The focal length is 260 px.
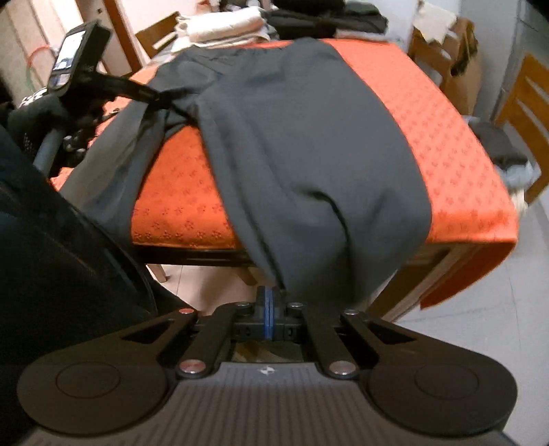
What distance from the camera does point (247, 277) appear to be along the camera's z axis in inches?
40.32

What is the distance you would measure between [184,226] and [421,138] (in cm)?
31.9

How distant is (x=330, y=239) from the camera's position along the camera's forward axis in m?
0.23

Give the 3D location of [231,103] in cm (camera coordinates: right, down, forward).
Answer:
(-5.4, -18.4, 33.4)

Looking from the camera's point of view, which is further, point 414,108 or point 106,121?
point 106,121

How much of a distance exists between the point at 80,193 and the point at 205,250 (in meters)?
0.23

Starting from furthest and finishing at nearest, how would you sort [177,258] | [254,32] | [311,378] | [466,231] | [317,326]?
[254,32] → [177,258] → [466,231] → [317,326] → [311,378]

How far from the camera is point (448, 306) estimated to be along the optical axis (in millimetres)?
870

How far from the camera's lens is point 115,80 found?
208mm

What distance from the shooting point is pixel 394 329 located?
0.240 feet

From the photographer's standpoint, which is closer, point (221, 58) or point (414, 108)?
point (414, 108)

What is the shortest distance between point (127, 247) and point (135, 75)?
2.175 feet

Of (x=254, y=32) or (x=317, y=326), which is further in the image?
(x=254, y=32)

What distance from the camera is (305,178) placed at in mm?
248

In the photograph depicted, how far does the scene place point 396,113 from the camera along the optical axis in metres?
0.32

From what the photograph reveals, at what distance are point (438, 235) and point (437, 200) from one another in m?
0.04

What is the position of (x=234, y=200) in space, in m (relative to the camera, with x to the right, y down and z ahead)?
(-0.033, -0.030, 0.249)

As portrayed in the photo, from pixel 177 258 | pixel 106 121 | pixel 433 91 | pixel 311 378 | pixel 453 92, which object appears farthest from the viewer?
pixel 453 92

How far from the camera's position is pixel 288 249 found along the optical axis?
234 millimetres

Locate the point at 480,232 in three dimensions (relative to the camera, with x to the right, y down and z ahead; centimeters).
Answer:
(23.5, 0.1, 21.2)

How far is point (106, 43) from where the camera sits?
184 millimetres

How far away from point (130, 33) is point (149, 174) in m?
1.48

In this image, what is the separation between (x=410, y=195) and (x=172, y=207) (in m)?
0.26
